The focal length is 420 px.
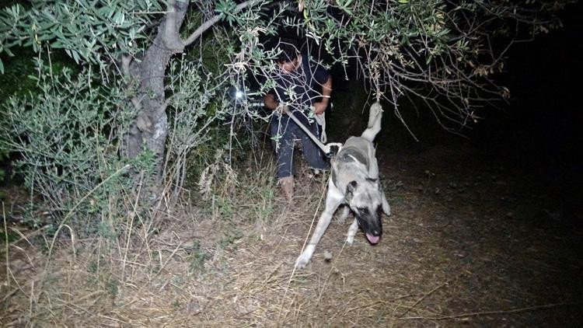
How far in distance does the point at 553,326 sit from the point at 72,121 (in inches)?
196

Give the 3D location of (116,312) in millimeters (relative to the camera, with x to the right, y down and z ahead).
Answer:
(-1433, 1217, 3447)

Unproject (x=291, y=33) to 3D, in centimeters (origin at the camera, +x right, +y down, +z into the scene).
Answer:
(1, -227, 731)

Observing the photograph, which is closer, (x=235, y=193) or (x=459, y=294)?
(x=459, y=294)

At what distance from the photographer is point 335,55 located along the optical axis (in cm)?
879

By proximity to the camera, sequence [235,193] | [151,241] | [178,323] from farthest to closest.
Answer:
[235,193] → [151,241] → [178,323]

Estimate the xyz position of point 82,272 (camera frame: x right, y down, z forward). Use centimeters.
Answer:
(-179, 93, 361)

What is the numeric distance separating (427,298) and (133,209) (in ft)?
10.1

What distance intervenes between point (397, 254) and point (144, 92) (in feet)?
11.4

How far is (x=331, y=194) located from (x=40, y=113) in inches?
118

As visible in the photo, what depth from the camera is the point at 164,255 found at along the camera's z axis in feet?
14.1

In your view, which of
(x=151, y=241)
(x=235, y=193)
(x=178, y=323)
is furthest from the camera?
(x=235, y=193)

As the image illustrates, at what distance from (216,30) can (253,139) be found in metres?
1.61

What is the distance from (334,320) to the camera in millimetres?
3730

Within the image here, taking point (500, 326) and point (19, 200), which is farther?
point (19, 200)

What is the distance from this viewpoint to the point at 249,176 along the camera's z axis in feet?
19.9

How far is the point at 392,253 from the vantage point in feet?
17.0

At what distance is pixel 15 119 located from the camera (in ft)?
12.3

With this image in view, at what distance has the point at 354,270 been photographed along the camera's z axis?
4723 millimetres

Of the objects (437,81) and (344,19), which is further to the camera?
(344,19)

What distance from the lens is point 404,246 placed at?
539 cm

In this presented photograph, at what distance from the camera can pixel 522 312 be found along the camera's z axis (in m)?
4.14

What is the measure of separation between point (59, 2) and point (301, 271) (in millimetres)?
3212
